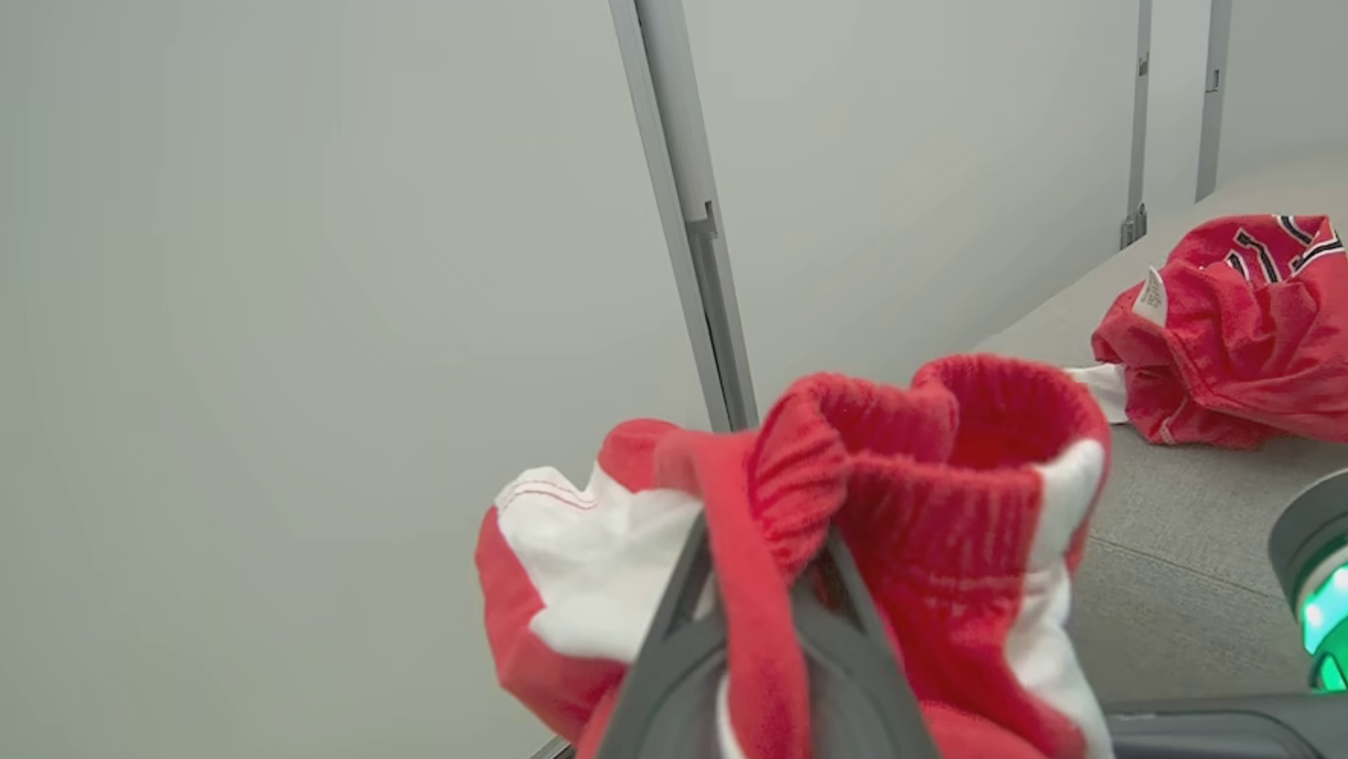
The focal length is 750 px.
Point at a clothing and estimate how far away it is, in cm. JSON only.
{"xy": [1260, 345], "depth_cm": 41.0}
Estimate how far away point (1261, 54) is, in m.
1.243
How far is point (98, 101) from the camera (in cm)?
39.8
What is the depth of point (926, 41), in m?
0.916
